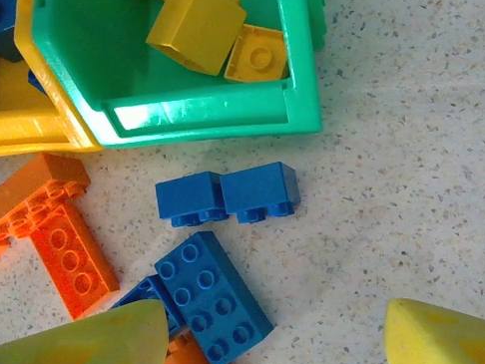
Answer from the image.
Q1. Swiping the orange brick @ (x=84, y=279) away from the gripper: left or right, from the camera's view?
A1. left

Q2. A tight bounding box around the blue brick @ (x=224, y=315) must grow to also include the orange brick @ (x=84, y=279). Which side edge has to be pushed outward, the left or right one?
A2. left

